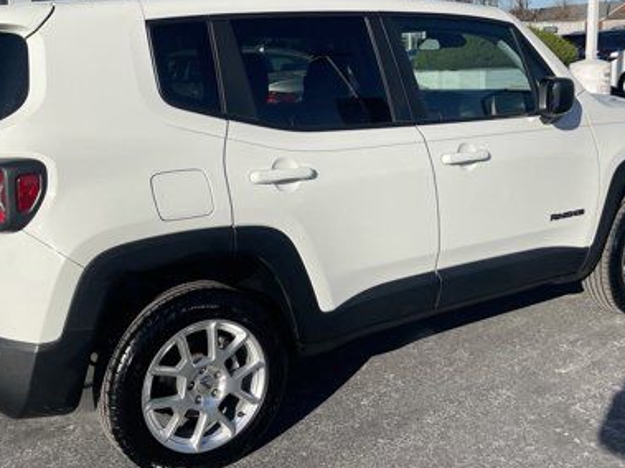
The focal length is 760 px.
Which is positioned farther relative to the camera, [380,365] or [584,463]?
[380,365]

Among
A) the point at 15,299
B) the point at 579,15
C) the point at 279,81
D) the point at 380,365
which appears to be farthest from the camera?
the point at 579,15

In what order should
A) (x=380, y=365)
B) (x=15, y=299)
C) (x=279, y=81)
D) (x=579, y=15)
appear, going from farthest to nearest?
1. (x=579, y=15)
2. (x=380, y=365)
3. (x=279, y=81)
4. (x=15, y=299)

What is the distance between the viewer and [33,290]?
8.42 feet

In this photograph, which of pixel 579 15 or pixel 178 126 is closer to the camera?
pixel 178 126

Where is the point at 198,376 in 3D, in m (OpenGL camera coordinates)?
(-0.43, -0.54, -2.95)

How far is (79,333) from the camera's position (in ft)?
8.72

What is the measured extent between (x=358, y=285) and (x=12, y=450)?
1.60 m

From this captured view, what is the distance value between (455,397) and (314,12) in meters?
1.84

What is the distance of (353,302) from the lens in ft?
10.6

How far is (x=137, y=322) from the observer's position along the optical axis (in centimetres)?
276

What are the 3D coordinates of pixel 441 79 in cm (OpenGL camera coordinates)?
(62, 75, -366)

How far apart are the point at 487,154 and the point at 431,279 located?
0.64 meters

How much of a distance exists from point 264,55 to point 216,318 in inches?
41.9

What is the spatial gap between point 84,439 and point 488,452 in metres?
1.69

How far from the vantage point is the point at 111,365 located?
2.76 meters

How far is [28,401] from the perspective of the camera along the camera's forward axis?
2676mm

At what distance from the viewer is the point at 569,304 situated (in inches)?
183

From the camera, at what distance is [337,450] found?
10.3ft

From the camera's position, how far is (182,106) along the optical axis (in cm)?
282

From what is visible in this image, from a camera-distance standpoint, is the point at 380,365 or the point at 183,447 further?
the point at 380,365

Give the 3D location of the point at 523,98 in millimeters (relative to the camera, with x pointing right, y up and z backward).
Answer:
(1071, 690, -3828)

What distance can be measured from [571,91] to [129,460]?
2569 mm
